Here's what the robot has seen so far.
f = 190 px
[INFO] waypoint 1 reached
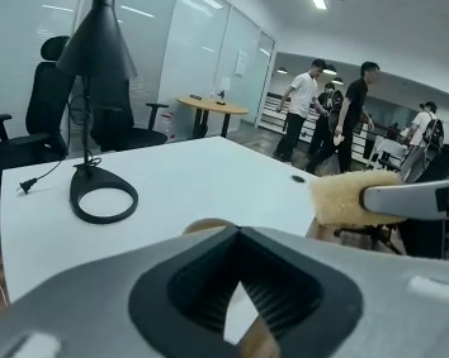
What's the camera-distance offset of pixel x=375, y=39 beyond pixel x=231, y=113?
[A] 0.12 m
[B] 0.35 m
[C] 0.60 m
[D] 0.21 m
[B]

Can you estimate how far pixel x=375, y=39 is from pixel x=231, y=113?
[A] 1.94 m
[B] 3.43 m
[B]

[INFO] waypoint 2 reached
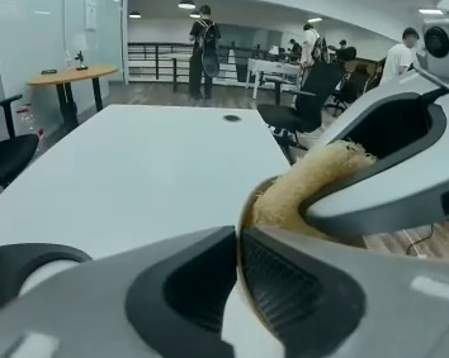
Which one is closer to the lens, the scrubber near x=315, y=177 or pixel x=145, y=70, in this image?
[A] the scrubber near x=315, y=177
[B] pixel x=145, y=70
[A]

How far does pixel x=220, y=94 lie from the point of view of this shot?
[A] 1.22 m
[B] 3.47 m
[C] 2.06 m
[B]

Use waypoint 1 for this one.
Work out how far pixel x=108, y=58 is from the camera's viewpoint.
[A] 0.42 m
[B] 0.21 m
[B]

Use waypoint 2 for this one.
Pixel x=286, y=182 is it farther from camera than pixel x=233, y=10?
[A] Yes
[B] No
[B]

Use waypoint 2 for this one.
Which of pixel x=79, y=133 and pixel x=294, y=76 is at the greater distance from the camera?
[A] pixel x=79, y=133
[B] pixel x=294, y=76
[B]

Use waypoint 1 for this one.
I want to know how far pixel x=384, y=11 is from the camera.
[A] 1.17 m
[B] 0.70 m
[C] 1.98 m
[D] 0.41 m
[C]

